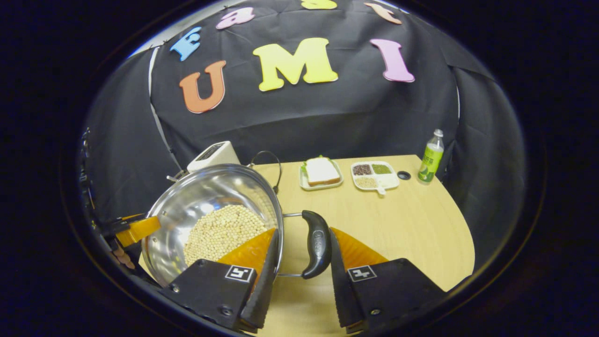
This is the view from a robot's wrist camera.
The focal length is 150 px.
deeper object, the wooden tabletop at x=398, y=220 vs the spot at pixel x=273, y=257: The wooden tabletop at x=398, y=220.
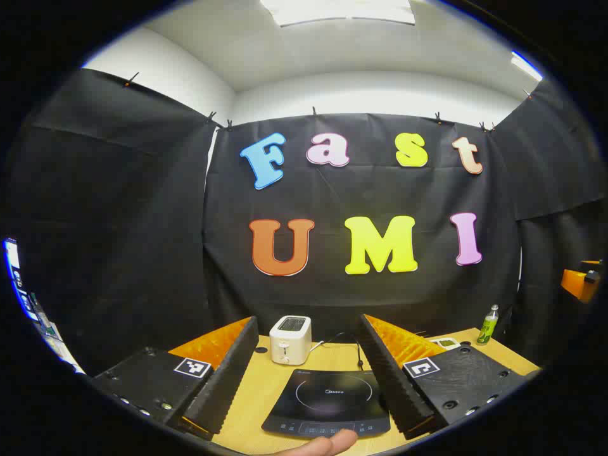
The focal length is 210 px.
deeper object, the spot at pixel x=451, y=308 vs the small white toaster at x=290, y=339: The spot at pixel x=451, y=308.
